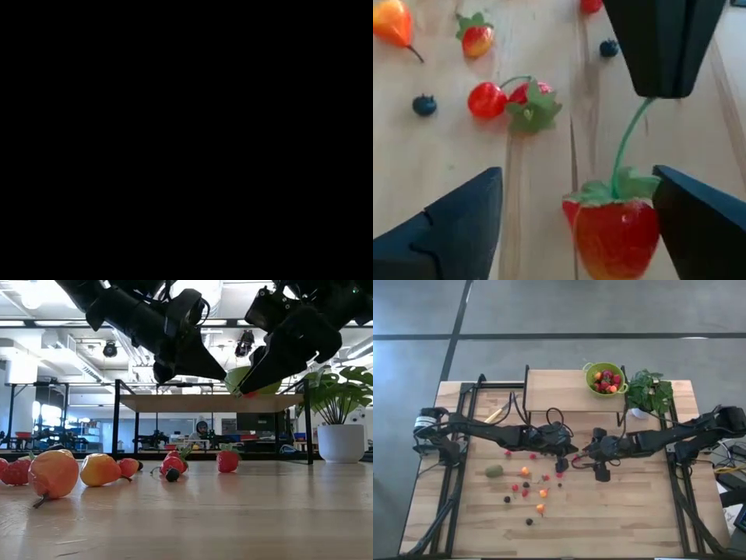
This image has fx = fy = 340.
**Shift the hand to face the red strawberry at (612, 239): how much over and up or down? In inches, please. Count right and down as positive.**
[0.2, 0.0]

**Please tell me the depth of the red strawberry at (612, 239) as seen from the camera. In inches, please.**
3.4

